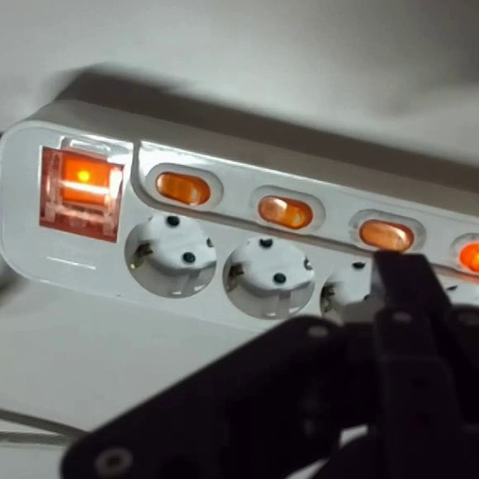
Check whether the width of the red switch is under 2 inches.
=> yes
